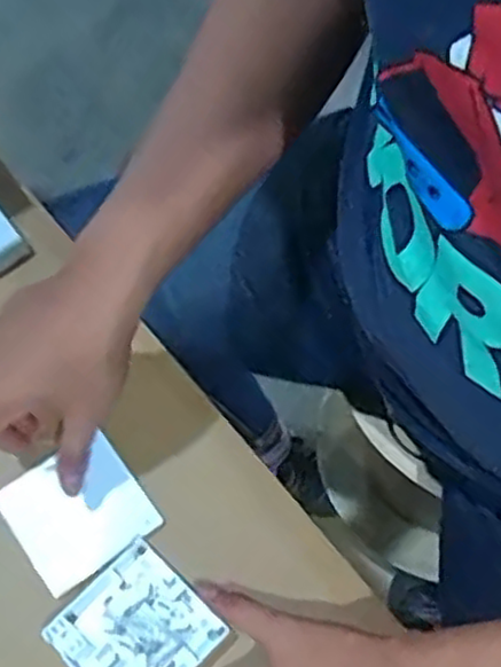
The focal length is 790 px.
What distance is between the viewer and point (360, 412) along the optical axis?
64.9cm

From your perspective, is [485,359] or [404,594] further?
[404,594]

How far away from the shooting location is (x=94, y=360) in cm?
47.4

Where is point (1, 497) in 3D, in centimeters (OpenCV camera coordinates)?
(-17.2, 11.4, 54.4)

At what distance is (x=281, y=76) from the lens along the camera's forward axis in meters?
0.468

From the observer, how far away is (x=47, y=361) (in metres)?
0.472

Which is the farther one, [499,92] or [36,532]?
[36,532]

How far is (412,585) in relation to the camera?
1.010m

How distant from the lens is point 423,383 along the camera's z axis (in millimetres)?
433

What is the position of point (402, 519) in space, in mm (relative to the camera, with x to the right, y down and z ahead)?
(179, 219, 899)

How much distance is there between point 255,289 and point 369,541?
0.424m

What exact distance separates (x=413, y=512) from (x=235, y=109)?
1.918ft

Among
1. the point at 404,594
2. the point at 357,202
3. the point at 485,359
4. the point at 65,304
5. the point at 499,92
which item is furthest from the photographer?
the point at 404,594

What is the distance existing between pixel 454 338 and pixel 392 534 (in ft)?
1.956

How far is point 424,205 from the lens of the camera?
32.9cm

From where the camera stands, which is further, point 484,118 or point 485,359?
point 485,359

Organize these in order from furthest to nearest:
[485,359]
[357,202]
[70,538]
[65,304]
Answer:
[70,538], [65,304], [357,202], [485,359]

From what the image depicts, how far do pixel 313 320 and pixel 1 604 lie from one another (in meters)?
0.317

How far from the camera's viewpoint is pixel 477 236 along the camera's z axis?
0.312 meters

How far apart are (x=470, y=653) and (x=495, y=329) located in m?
0.188

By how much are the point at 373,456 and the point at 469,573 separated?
0.382 m

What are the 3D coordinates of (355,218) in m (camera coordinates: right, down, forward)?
(0.056, -0.060, 0.420)

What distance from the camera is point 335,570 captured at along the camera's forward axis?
530 mm
